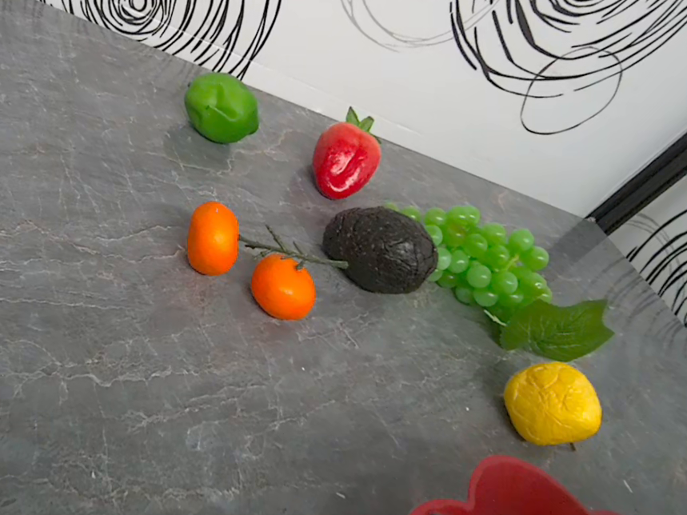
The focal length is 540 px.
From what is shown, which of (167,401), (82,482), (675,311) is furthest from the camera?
(675,311)

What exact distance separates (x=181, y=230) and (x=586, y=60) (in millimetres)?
607

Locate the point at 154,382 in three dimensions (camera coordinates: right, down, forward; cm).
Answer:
(-9.8, 6.2, 26.9)

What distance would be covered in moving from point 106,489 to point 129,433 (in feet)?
0.092

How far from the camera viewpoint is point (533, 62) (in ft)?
2.456

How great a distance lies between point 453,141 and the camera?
79.0 cm

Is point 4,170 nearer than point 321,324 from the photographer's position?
Yes

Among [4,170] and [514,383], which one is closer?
[4,170]

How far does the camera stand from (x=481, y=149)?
81.2 centimetres

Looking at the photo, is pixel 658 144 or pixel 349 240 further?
pixel 658 144

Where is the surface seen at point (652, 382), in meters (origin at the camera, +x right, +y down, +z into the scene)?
(0.282, 0.113, 0.652)

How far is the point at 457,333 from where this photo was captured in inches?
19.35

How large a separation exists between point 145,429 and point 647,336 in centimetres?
63.1

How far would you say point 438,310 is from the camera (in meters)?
0.497

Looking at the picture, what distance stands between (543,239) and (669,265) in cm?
25.3

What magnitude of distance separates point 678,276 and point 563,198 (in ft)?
0.539

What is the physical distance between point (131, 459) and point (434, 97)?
602mm

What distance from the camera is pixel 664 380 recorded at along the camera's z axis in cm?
67.3

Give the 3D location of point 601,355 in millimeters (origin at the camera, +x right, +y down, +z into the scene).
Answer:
(231, 86, 624)

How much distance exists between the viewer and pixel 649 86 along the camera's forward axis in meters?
0.833

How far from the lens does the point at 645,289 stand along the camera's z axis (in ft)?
2.758

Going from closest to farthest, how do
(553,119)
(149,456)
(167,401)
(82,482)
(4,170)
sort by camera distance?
(82,482) < (149,456) < (167,401) < (4,170) < (553,119)

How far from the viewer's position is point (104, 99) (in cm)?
40.1
